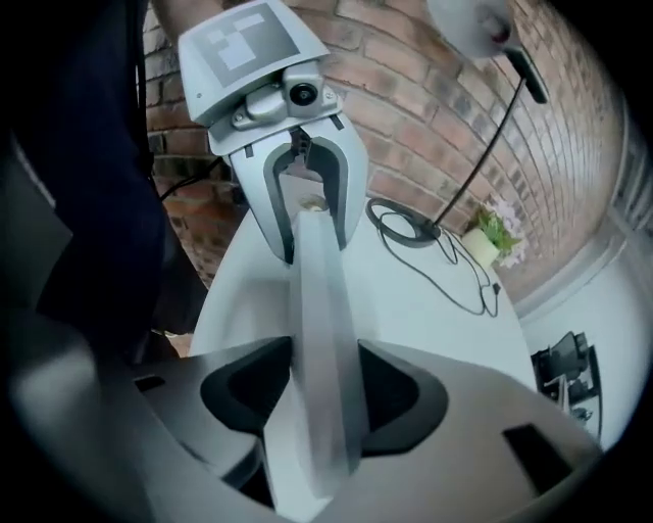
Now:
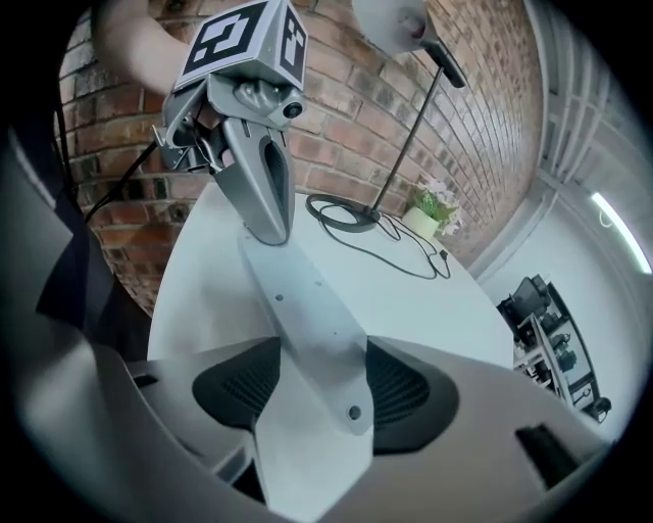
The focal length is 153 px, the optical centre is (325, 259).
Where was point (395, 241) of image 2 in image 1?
[451, 264]
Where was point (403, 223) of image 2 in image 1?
[463, 244]
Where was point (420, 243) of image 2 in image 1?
[476, 271]
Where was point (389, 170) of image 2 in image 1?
[459, 184]
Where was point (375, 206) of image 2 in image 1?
[438, 221]
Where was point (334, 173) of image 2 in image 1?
[400, 178]
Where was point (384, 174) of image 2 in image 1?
[452, 187]
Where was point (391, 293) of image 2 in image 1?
[435, 324]
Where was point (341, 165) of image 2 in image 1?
[408, 172]
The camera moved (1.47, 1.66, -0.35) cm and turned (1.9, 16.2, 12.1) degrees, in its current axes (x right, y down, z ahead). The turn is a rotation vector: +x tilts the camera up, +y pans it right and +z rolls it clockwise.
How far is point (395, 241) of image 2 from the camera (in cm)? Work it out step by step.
Same point in image 1: (451, 264)
Lens distortion: too large to triangulate
Estimated depth: about 35.9 cm
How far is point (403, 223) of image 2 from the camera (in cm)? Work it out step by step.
Same point in image 1: (463, 244)
Lens distortion: too large to triangulate
Estimated depth: about 52.3 cm
